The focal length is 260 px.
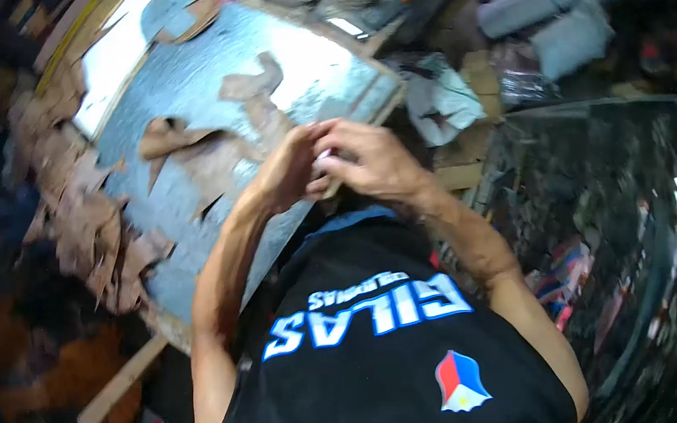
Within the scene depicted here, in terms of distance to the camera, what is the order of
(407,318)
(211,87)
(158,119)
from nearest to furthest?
(407,318) < (158,119) < (211,87)

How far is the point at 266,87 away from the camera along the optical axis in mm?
491

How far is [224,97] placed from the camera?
0.501 metres

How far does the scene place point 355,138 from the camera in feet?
0.919

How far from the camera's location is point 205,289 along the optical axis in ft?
0.989

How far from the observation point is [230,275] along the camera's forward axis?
31.1 centimetres

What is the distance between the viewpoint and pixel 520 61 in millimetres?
1340

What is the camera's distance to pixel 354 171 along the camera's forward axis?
0.930 feet

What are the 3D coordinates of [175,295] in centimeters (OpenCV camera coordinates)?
(-39.4, 20.4, 51.0)

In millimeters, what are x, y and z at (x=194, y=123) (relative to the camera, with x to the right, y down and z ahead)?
(-332, -203, 501)

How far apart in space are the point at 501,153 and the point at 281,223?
4.895ft

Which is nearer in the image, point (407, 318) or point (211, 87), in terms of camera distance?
point (407, 318)

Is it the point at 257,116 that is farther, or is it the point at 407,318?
the point at 257,116

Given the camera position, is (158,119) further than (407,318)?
Yes

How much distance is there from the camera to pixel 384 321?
0.243 m

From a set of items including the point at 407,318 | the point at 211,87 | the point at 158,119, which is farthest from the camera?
the point at 211,87

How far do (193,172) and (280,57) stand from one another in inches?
12.93

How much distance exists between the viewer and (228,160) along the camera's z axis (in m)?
0.508

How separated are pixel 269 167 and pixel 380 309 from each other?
19.8 centimetres

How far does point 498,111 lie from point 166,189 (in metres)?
1.733

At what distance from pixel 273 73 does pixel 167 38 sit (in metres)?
0.371

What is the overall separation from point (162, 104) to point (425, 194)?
2.102 feet

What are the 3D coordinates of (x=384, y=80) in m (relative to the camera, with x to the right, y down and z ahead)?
(0.100, -0.283, 0.500)
